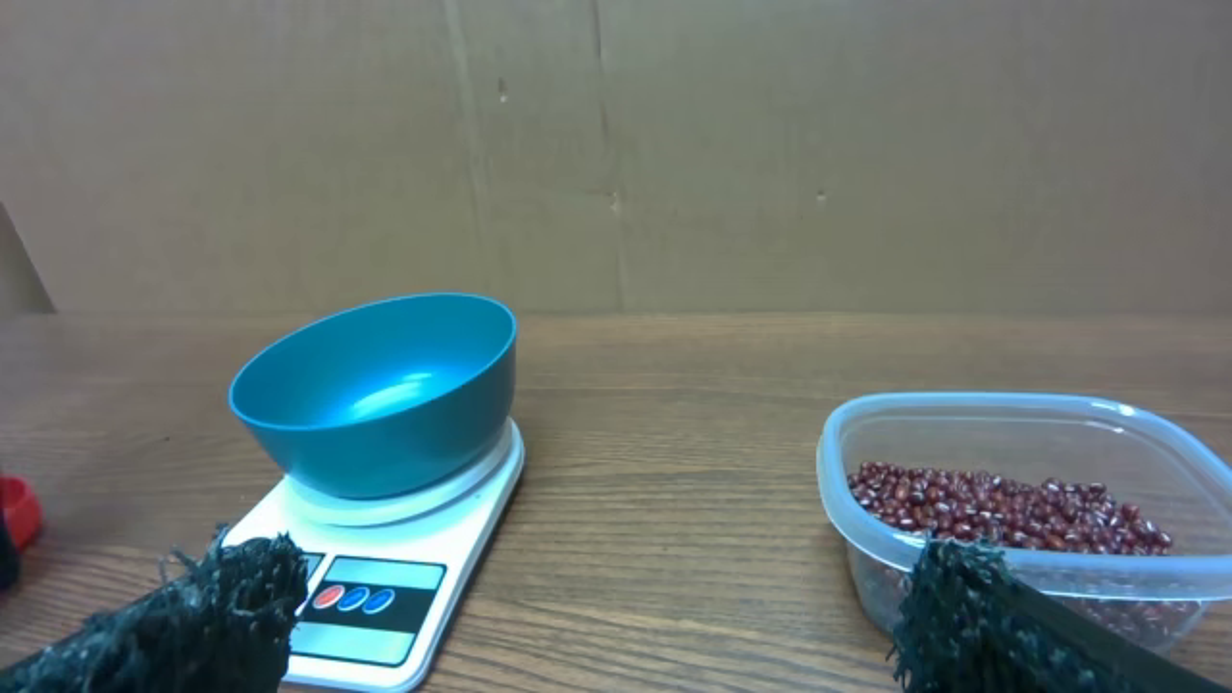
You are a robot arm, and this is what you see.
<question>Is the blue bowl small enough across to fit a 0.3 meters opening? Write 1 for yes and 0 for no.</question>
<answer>1</answer>
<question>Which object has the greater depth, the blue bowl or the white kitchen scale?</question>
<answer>The blue bowl</answer>
